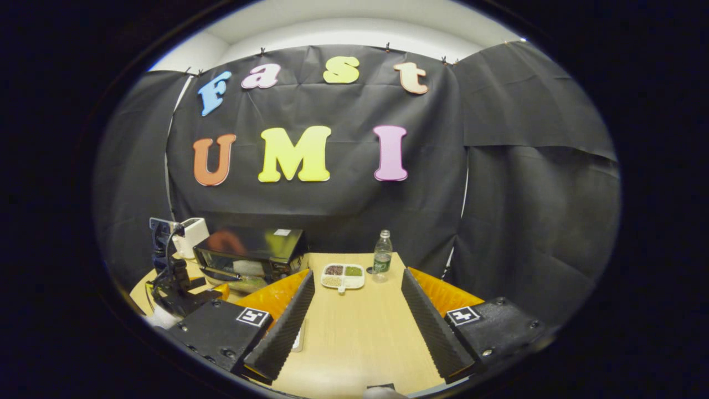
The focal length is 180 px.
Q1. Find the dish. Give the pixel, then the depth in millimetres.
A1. [343, 275], 653 mm

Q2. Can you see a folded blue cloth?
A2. no

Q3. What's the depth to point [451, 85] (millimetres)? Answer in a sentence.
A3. The camera is 710 mm from point [451, 85].

